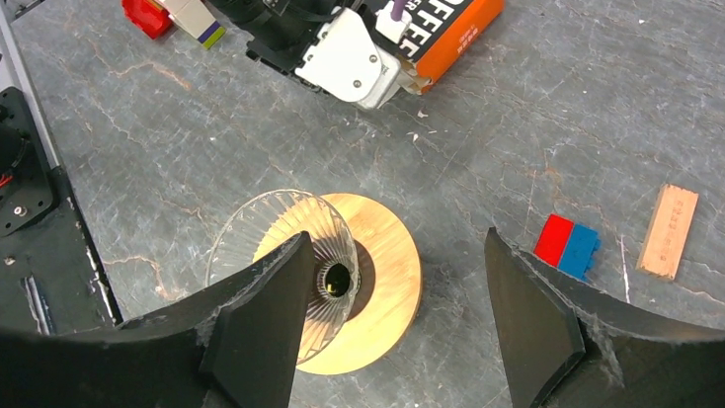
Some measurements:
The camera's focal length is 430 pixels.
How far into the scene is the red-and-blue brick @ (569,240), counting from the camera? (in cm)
32.7 centimeters
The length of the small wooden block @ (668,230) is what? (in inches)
2.9 inches
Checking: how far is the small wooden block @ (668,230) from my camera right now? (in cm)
33.3 centimeters
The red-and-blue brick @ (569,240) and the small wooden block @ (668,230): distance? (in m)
0.081 meters
